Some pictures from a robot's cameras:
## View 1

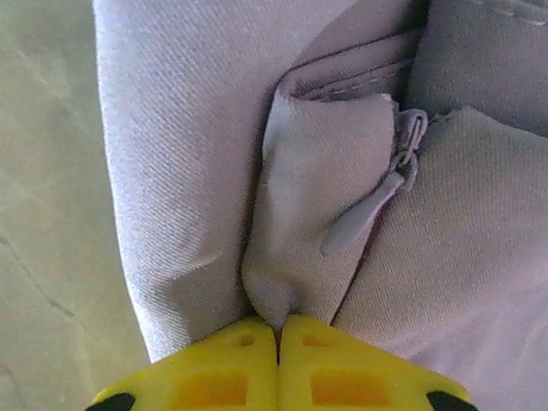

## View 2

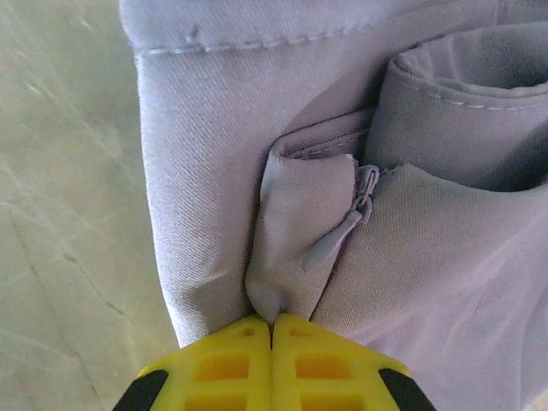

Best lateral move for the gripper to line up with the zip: right.
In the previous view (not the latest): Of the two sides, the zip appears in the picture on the right.
